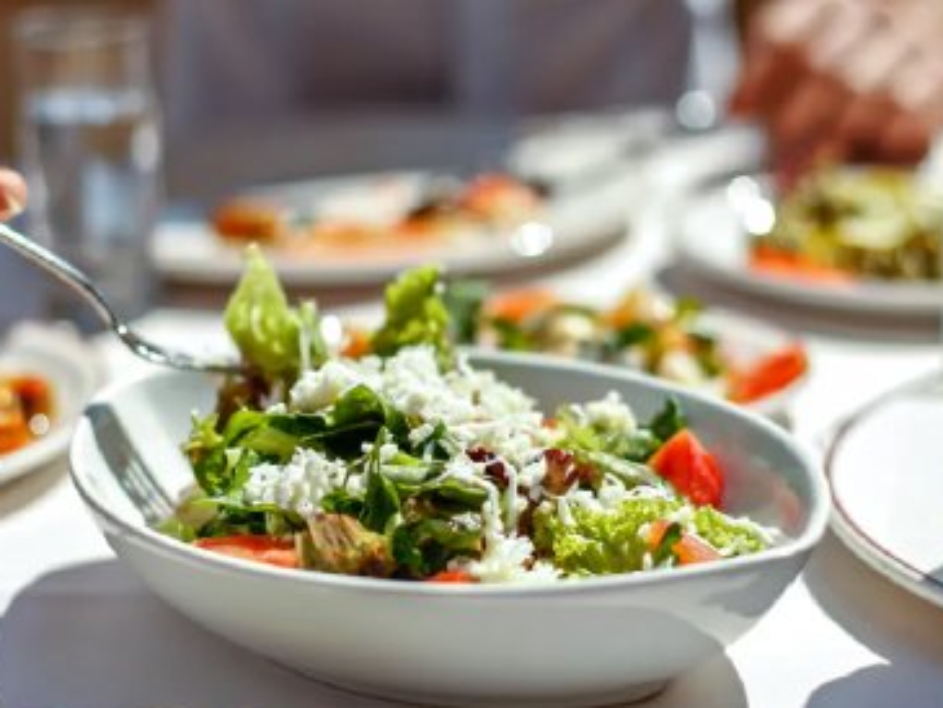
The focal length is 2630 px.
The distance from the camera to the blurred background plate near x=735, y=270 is 1.23 meters.
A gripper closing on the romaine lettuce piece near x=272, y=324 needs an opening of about 0.03 meters.
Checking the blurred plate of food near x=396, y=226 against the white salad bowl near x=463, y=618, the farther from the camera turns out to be the blurred plate of food.
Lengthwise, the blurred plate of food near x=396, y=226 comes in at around 0.24 meters.
